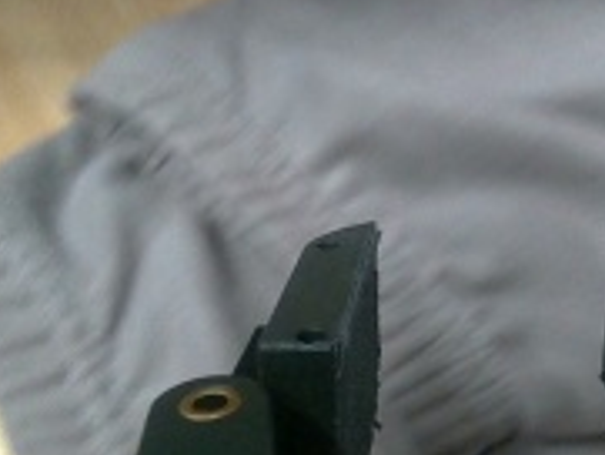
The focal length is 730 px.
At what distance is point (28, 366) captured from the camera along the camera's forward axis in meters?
0.15

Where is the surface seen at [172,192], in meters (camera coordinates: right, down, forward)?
(-0.026, -0.007, 0.158)

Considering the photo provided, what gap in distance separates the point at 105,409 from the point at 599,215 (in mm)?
98

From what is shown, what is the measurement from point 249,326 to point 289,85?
0.07 m

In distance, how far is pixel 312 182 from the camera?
15.1 centimetres

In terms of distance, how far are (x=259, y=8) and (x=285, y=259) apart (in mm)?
82

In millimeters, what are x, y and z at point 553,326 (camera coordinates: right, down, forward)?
(44, 17, 122)

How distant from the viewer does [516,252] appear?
13.3 centimetres

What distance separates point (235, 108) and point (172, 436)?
0.11m

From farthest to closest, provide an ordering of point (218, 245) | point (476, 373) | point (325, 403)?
point (218, 245) → point (476, 373) → point (325, 403)

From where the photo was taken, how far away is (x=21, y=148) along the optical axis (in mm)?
183

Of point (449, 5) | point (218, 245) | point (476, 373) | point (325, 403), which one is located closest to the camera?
point (325, 403)

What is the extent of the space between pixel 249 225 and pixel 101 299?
31mm

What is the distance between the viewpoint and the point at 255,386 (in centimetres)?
7.3

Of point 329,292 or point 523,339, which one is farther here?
point 523,339

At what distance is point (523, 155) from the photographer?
147 mm

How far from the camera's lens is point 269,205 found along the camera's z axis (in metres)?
0.15

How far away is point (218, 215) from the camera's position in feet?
0.49

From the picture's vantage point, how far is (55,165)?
0.578 ft

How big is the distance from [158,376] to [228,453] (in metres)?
0.06

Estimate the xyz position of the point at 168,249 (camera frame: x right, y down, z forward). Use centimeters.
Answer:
(-2.5, 0.4, 14.6)

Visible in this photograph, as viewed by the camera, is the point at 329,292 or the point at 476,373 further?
the point at 476,373

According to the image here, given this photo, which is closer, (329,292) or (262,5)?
(329,292)
